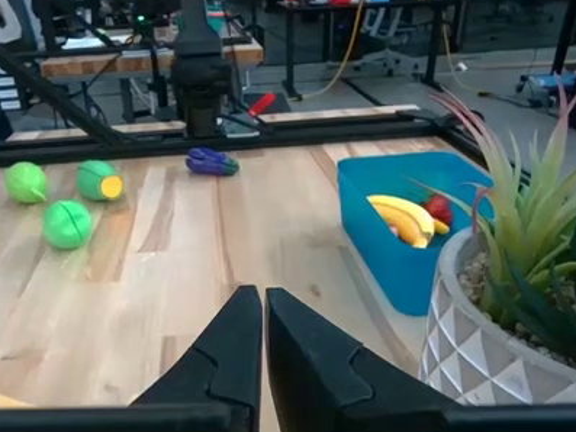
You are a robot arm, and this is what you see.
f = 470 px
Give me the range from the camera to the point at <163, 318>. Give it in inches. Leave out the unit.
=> 14.8
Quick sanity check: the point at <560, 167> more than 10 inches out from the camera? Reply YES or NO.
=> NO
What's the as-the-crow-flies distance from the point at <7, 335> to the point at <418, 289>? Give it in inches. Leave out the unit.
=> 12.7
